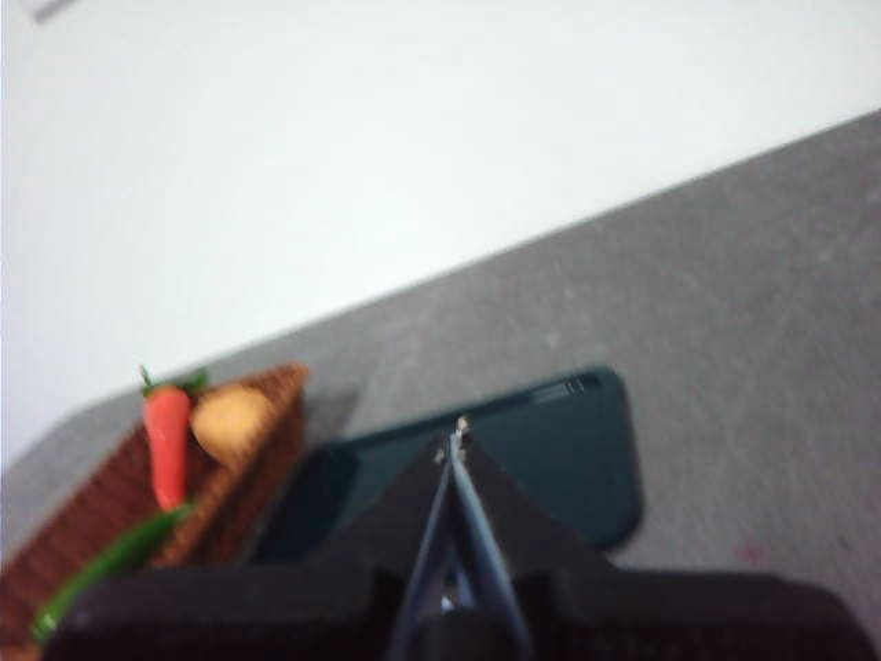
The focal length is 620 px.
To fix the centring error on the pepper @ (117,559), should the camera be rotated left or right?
left

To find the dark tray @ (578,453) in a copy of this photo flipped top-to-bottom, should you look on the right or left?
right

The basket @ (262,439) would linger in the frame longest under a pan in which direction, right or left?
left

